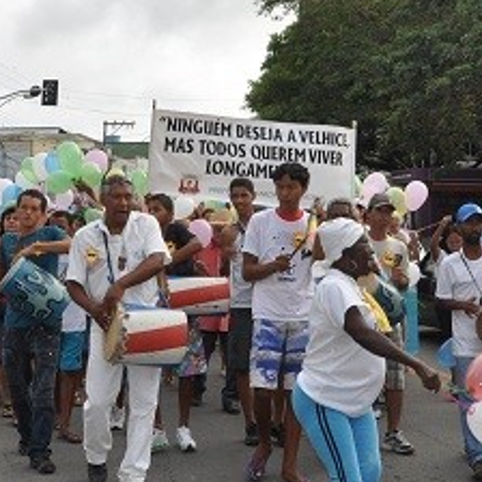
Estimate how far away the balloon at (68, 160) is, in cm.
957.8
